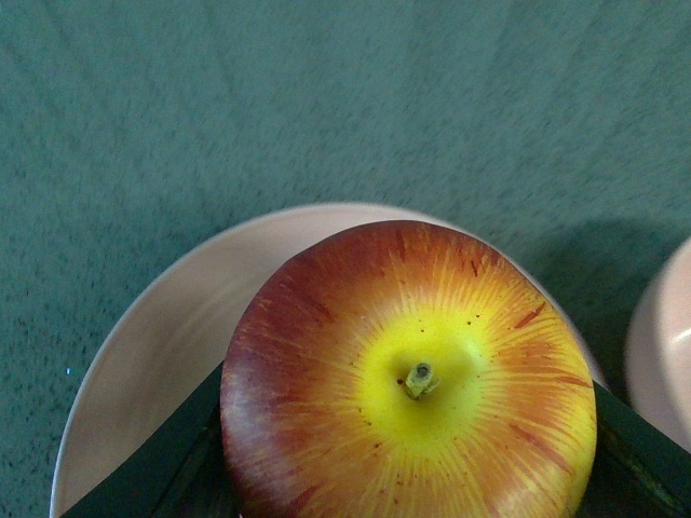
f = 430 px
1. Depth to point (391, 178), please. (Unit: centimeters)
24.7 centimeters.
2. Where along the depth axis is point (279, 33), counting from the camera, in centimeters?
The depth is 31.2 centimeters.
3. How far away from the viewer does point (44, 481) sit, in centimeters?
17.1 centimeters from the camera.
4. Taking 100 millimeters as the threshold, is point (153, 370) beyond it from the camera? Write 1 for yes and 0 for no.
1
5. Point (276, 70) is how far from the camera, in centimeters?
That's 29.2 centimeters.
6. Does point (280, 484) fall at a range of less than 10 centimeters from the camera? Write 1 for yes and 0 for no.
1
